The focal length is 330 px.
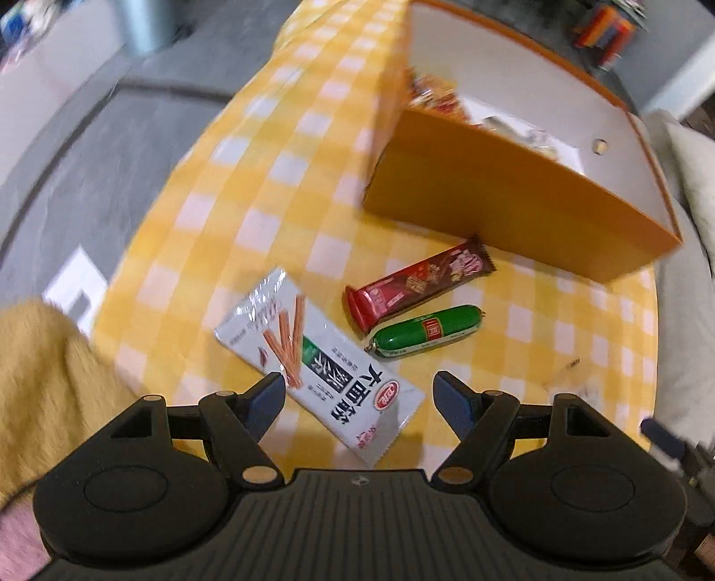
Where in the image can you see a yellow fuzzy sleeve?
(45,380)

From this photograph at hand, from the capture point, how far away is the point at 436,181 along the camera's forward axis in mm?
211

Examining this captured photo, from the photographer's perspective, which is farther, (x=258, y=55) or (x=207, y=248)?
(x=258, y=55)

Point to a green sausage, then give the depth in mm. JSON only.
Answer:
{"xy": [425, 333], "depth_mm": 221}

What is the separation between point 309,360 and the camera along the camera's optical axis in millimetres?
209

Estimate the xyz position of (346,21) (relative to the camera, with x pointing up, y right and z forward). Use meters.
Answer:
(0.403, -0.018, 0.359)

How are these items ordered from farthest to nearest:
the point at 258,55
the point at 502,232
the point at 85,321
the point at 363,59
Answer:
the point at 258,55 > the point at 85,321 > the point at 363,59 > the point at 502,232

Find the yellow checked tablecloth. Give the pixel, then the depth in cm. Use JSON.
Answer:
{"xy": [267, 178], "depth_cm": 25.1}

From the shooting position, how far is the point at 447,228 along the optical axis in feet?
0.865

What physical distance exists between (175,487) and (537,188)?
24.0 cm

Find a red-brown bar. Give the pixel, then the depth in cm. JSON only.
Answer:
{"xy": [415, 281], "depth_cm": 23.8}

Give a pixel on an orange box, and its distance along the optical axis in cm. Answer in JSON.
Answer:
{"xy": [513, 206], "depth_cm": 21.8}

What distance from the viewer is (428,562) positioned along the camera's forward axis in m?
0.038

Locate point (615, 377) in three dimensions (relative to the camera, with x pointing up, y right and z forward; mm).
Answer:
(-84, 274, 272)

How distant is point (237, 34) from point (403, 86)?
1.201m

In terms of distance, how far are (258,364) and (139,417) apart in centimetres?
12.8

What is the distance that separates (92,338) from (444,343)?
0.890 ft

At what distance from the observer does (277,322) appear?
213 millimetres

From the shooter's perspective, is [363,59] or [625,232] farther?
[363,59]

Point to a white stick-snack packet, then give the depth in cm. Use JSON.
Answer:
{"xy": [317, 362], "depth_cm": 21.0}

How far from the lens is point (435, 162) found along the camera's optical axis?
7.54 inches

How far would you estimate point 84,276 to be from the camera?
1.825ft

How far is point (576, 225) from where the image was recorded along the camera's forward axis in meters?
0.220
